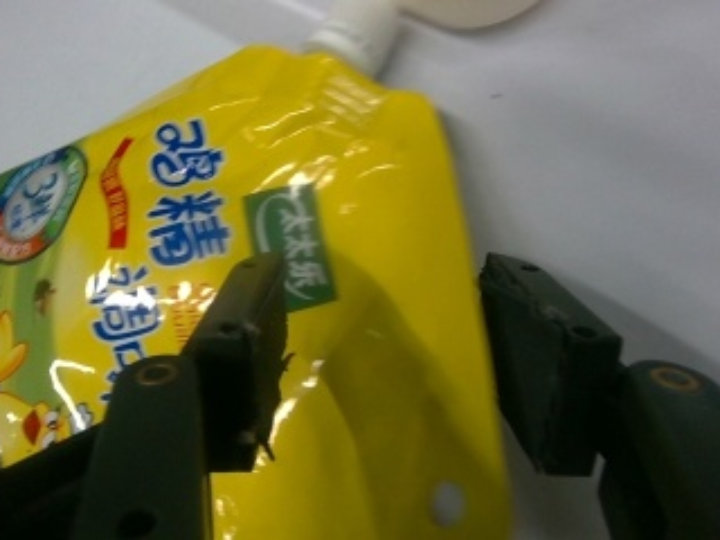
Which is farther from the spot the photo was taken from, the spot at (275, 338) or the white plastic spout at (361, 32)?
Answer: the white plastic spout at (361, 32)
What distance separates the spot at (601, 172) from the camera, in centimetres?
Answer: about 13.0 cm
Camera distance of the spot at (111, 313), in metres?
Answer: about 0.127 m
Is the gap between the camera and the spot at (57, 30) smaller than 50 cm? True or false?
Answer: true
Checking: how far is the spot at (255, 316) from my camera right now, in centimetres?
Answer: about 7.6 cm
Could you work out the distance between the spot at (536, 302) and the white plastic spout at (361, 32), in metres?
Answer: about 0.102 m
